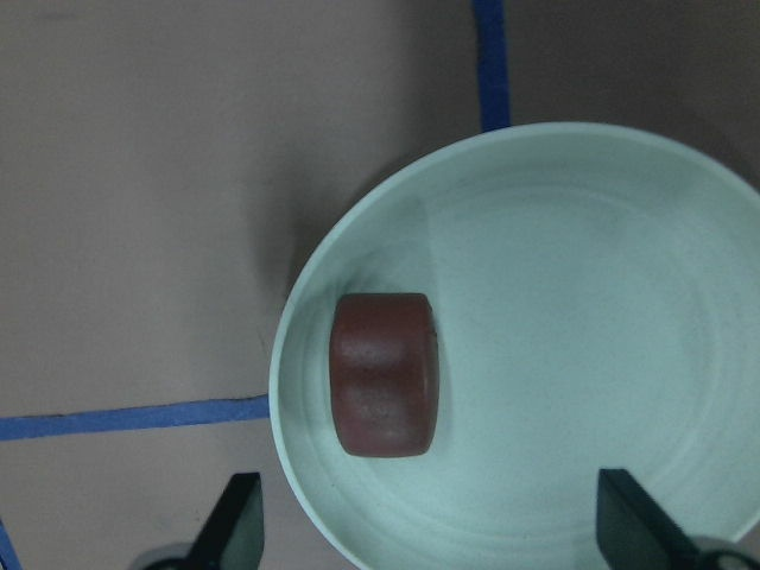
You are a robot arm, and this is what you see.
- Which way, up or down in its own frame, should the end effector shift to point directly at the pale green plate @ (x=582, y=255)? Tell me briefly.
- It's up in the gripper's frame.
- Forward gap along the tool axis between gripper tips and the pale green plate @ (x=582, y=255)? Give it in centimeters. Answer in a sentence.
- Counting only the direction the gripper points, the pale green plate @ (x=582, y=255) is ahead of the jaw tips by 5.0 centimetres.
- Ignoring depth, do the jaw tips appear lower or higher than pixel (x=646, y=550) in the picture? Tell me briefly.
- The jaw tips are higher in the picture.
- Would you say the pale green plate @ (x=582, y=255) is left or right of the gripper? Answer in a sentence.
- Relative to the gripper, the pale green plate @ (x=582, y=255) is on the right.
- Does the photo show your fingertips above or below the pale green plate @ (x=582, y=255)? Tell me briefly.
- The fingertips appear below the pale green plate @ (x=582, y=255) in the photo.
